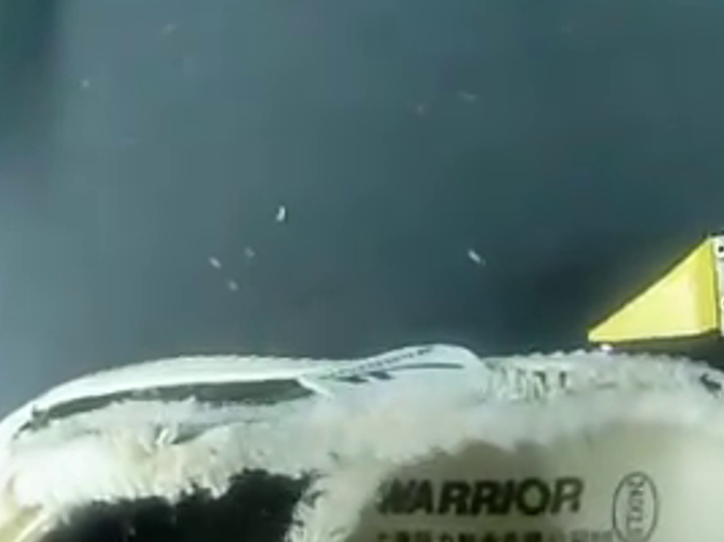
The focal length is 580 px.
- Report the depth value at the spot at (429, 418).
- The camera is 87 mm from the spot at (429, 418).
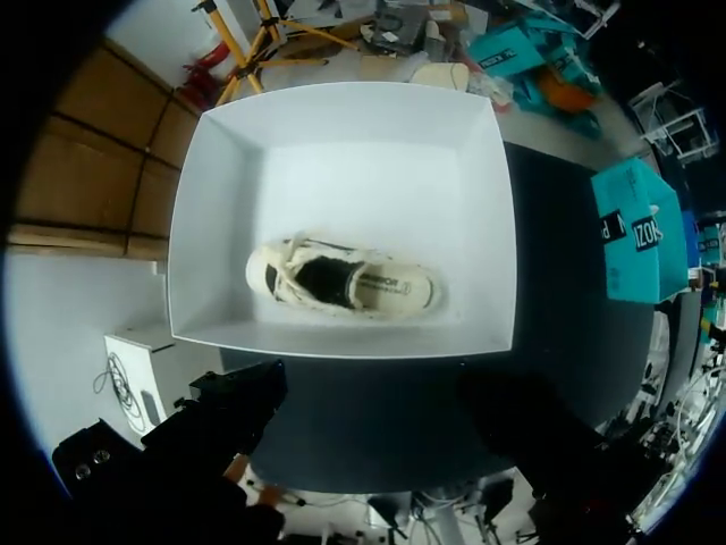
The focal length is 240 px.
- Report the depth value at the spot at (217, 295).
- The camera is 307 mm from the spot at (217, 295).
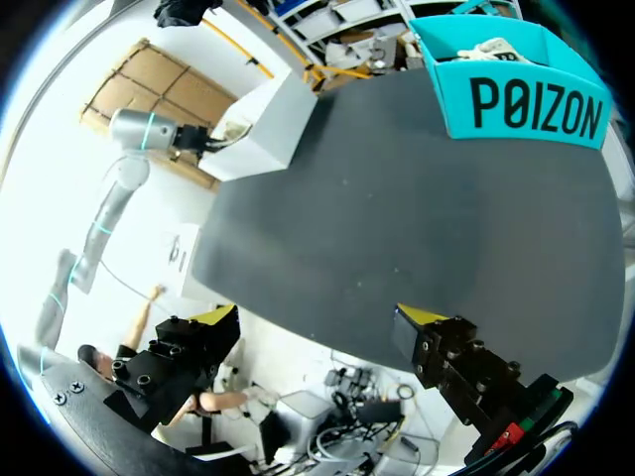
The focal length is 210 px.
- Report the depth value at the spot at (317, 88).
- The camera is 1932 mm from the spot at (317, 88).
